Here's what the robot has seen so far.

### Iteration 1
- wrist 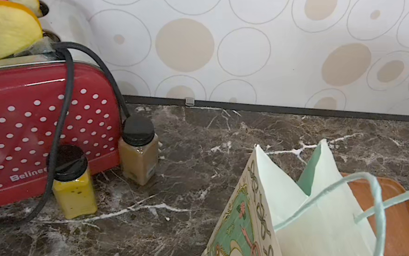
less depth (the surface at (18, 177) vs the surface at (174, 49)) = surface at (18, 177)

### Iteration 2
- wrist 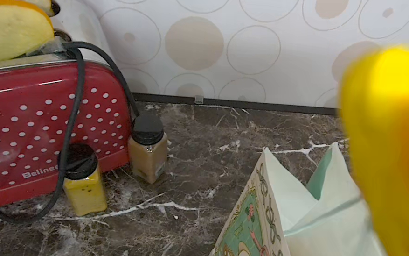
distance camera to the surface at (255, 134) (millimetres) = 597
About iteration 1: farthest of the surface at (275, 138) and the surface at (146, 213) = surface at (275, 138)
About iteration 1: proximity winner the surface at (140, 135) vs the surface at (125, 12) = surface at (140, 135)
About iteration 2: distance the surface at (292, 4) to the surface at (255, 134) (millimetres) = 227
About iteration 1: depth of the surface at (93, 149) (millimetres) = 469
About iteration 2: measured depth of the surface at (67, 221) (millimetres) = 465
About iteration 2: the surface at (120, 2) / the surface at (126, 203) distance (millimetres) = 293
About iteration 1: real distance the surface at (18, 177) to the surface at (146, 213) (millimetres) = 168
